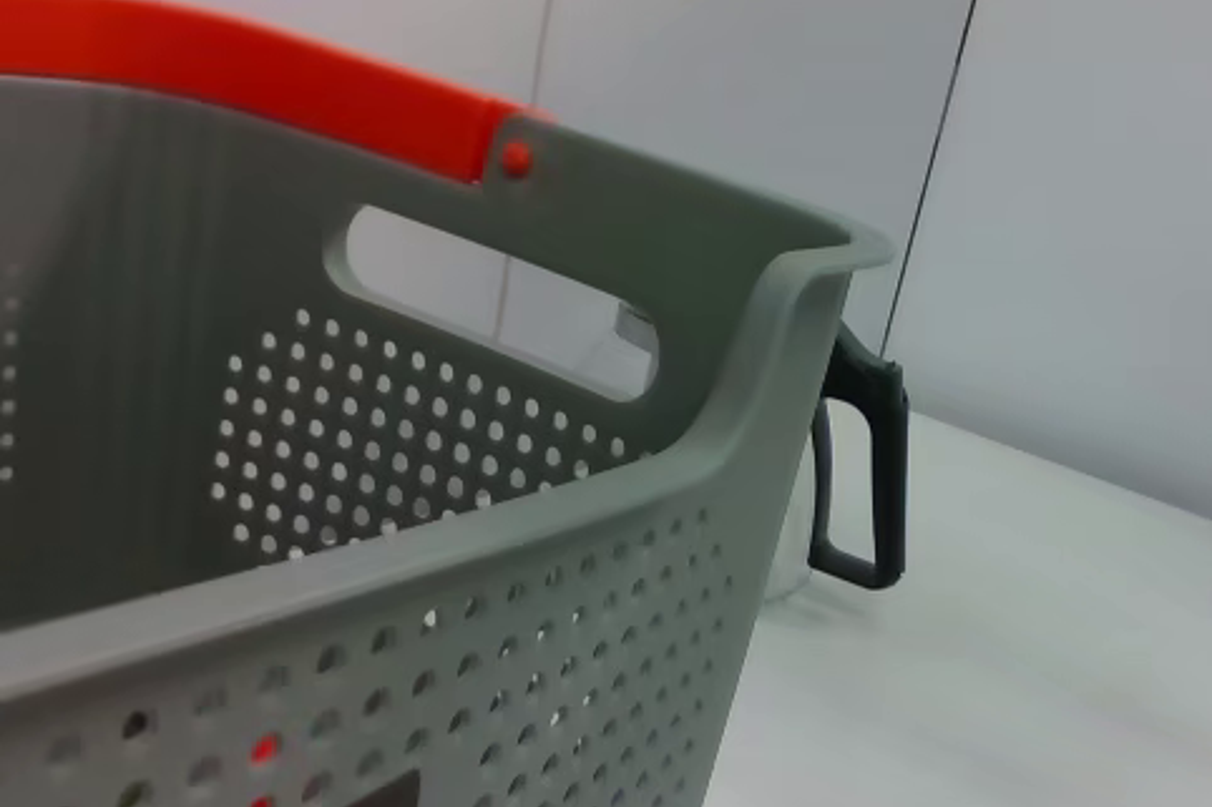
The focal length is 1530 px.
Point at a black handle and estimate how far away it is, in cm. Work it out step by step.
Location: (863, 380)
Edges: (856, 584), (863, 345)
Span in pixels = sqrt((863 - 856)**2 + (584 - 345)**2) = 239 px
True span ~ 10.0 cm
Depth = focal length * true span / span in pixels = 1530 * 10.0 / 239 = 64.0 cm
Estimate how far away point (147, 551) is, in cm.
47.4
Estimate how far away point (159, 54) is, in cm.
43.1
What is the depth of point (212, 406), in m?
0.46
